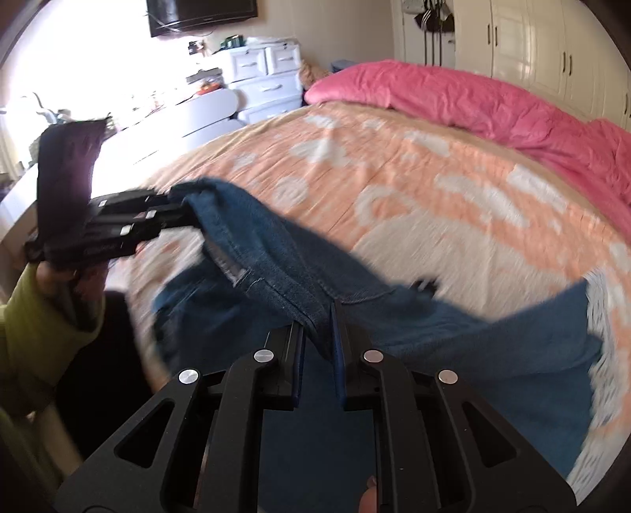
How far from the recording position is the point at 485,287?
0.706 ft

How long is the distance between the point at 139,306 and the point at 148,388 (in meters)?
0.109

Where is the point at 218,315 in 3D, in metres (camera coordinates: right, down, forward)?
(-0.089, 0.058, 0.204)

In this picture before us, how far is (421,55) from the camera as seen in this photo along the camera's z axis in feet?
6.891

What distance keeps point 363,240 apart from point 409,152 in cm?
27.6

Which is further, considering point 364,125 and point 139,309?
point 364,125

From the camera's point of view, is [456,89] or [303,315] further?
[456,89]

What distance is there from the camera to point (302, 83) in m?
1.352

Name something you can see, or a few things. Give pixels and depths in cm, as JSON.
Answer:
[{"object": "pants", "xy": [275, 252], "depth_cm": 12.8}]

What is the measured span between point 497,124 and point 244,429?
2.674 ft

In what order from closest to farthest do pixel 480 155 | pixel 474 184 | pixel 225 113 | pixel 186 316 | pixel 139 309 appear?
pixel 186 316 < pixel 139 309 < pixel 474 184 < pixel 480 155 < pixel 225 113

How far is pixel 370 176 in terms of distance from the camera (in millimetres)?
370

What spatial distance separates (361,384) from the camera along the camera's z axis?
0.066m

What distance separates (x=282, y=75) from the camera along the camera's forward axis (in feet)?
4.114

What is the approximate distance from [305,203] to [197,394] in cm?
30.4

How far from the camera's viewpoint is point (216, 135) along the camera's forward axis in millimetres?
1148

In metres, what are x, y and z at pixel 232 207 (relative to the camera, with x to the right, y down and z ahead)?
(-0.057, -0.030, 0.156)

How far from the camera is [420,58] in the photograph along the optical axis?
6.996 feet
